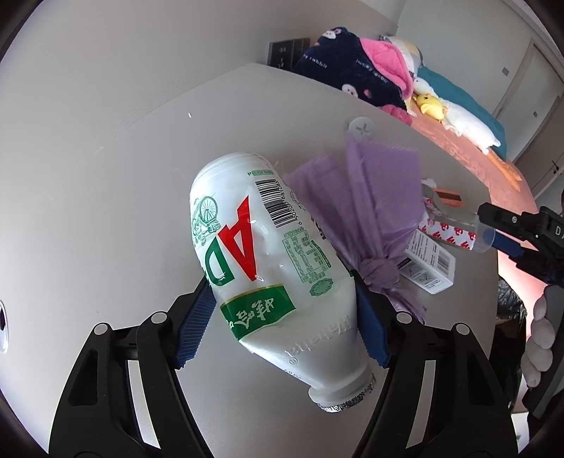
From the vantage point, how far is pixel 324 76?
39.6cm

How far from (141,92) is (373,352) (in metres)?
0.327

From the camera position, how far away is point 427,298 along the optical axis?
0.148 m

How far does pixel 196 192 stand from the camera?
0.371ft

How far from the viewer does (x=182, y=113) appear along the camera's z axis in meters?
0.226

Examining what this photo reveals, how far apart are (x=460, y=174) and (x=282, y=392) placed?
363 millimetres

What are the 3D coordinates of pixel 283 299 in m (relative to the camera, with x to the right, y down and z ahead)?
(0.000, 0.032, 0.088)

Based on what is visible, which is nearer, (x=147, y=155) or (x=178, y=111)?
(x=147, y=155)

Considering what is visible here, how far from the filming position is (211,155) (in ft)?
0.633

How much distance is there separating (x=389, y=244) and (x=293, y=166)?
11.3 centimetres

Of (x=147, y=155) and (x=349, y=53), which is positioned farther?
(x=349, y=53)

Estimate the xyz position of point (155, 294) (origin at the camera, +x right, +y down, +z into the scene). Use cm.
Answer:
(-8.8, 4.8, 12.5)

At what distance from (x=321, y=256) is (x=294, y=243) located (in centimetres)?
1.4

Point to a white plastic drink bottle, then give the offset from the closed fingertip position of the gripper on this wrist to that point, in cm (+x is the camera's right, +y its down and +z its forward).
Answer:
[267,246], offset (-0.7, -2.5, -3.4)

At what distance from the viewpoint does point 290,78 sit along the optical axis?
0.311 meters

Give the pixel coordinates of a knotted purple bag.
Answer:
(373, 197)

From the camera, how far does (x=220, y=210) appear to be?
0.104 meters

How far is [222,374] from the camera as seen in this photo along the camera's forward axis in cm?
10.7

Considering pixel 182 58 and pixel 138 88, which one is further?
pixel 182 58
